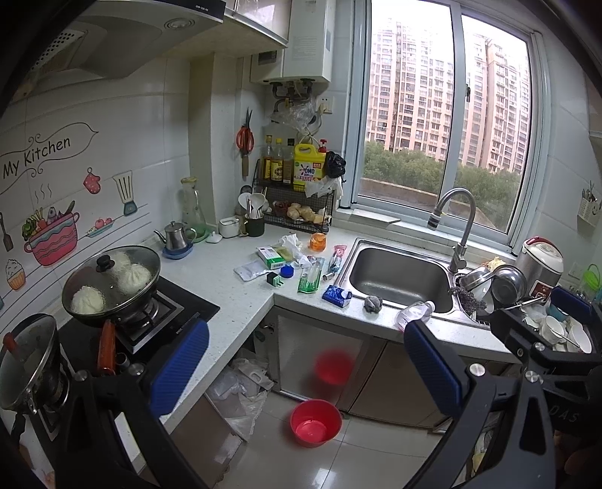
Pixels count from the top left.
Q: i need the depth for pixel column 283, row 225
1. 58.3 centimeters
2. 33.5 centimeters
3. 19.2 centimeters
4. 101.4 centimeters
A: 4
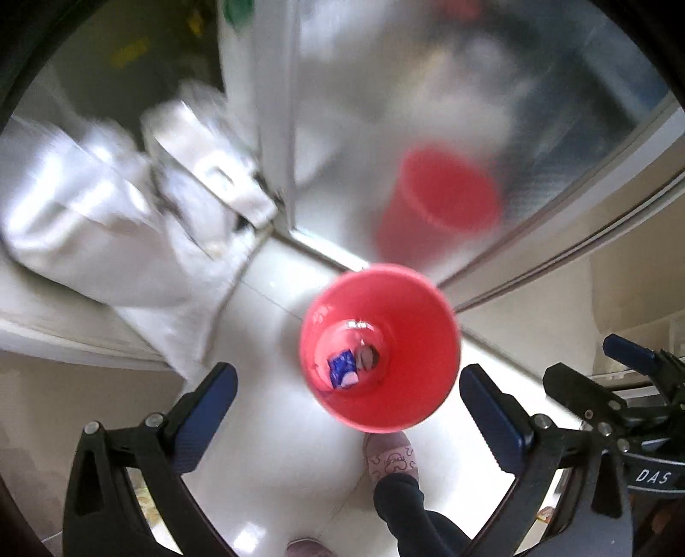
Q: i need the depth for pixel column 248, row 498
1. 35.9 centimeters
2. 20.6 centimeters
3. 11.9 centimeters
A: 1
